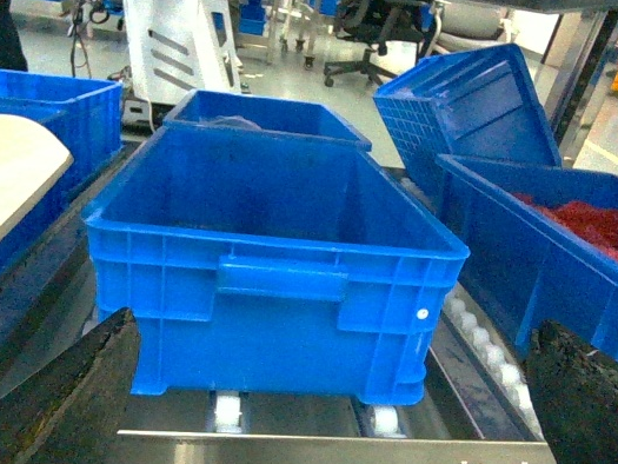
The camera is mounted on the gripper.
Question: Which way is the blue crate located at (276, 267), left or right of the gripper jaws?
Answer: Left

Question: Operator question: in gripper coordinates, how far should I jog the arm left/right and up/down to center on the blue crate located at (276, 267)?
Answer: Left by 2.2 cm and down by 13.9 cm

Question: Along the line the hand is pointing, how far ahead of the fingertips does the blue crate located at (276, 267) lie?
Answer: Around 21.8 cm

